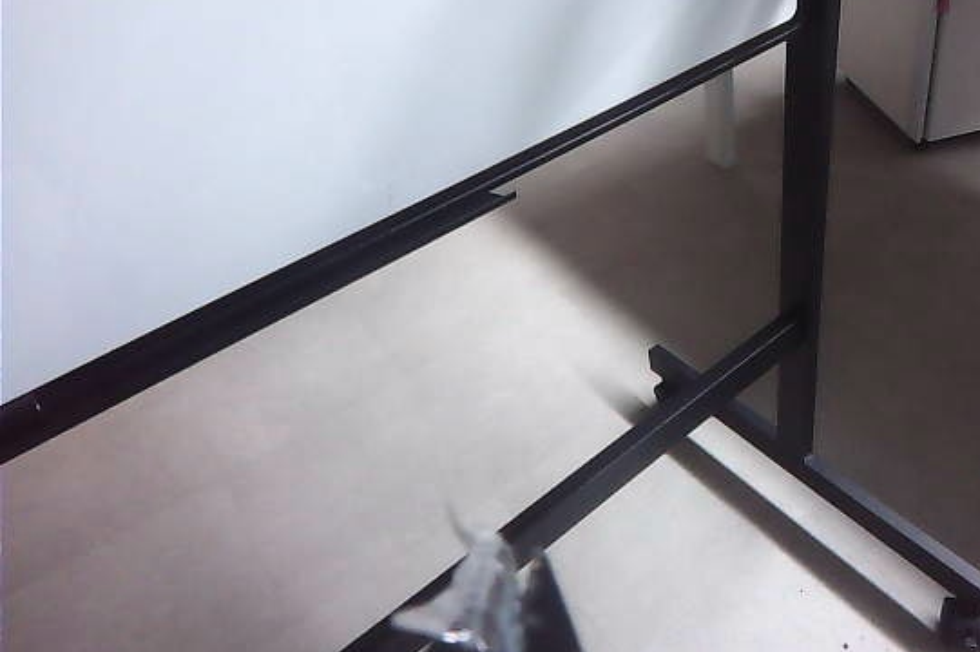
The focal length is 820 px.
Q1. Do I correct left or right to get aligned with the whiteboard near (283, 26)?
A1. Pretty sure it's left.

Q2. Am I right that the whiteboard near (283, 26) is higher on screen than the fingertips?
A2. Yes.

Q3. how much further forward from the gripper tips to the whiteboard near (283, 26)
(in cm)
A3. Around 36.1cm to go.

